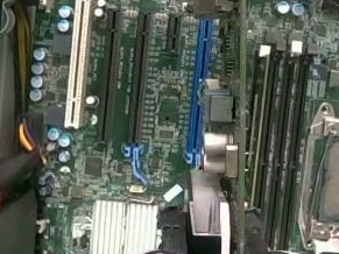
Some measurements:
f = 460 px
How far back from the lens is the gpu near (x=208, y=244) in centimeters? Number only. 12.7
From where this photo was taken, how far away is the spot at pixel (x=336, y=144) in centimeters? Number only. 31.1
Find the depth of the spot at pixel (x=194, y=50). In centimeters, please. Number only. 30.7
Tell me the distance from the camera to the spot at pixel (x=109, y=150). In centimeters, please. Number only. 31.6
Length of the straight line joining the spot at pixel (x=250, y=60) and the gpu near (x=208, y=244) in centimeters? Number only. 20.1
Please report the distance between the lens and the spot at pixel (x=45, y=180). In centimeters, please. Number only. 31.2
distance from camera to the spot at pixel (x=325, y=195) in centimeters? Number only. 31.5
